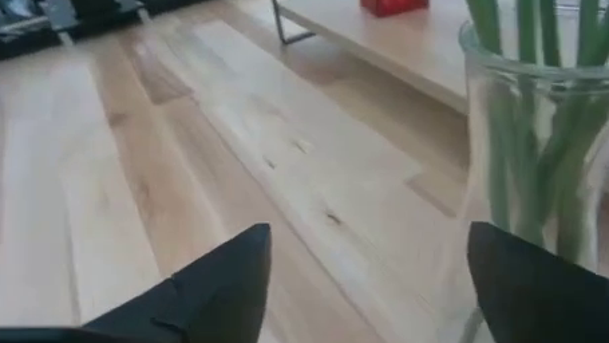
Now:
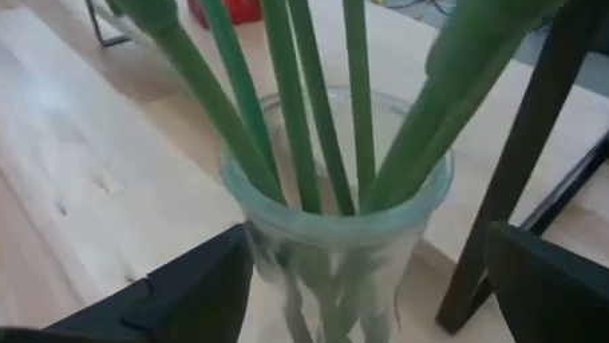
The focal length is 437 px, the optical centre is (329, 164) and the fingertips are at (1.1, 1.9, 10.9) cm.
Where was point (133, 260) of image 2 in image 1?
[330, 201]
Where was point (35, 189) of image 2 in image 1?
[247, 149]
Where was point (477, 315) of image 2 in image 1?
out of view
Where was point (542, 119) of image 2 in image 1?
out of view
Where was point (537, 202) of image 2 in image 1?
out of view
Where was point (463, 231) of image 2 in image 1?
out of view
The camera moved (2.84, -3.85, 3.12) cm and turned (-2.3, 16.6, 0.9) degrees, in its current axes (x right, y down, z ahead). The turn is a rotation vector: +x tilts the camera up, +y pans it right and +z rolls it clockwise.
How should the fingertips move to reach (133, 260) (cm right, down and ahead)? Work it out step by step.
Match in image 1: (330, 201)
Lens distortion: small
With the camera's turn undone = (330, 201) rotated by (2.3, -16.6, -0.9) degrees = (200, 185)
Shift in y = 185 - 260 = -75 px
Pixels from centre = 185 - 164 = 21 px
Depth = (focal length · move down - pixels from centre · move ahead) / shift = (437 · (-3.85) - 21 · 3.12) / (-75) = (-1682.45 - 65.52) / (-75) = -1747.97 / (-75) = 23.3 cm
Right of the camera = (x - centre x) · depth / focal length = (133 - 329) · 23.3 / 437 = -10.5 cm
Down from the camera = (y - centre y) · depth / focal length = (260 - 164) · 23.3 / 437 = 5.1 cm
From the fingertips = (right, down, depth) - fingertips = (-10.5, 5.1, 23.3) - (1.1, 1.9, 10.9) = (-11.6, 3.2, 12.4) cm
Between the fingers? no
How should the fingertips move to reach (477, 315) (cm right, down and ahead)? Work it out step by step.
Match in image 1: out of view, so can't triangulate
Depth by eye ≈ 21.8 cm
Right of the camera = (x - centre x) · depth / focal length = (477 - 329) · 21.8 / 437 = 7.4 cm
Down from the camera = (y - centre y) · depth / focal length = (315 - 164) · 21.8 / 437 = 7.5 cm
From the fingertips = (right, down, depth) - fingertips = (7.4, 7.5, 21.8) - (1.1, 1.9, 10.9) = (6.3, 5.6, 10.9) cm
Between the fingers? no
